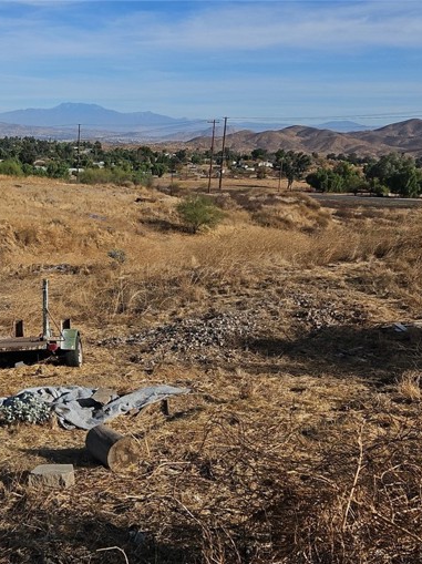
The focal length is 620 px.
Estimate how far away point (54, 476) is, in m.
4.172
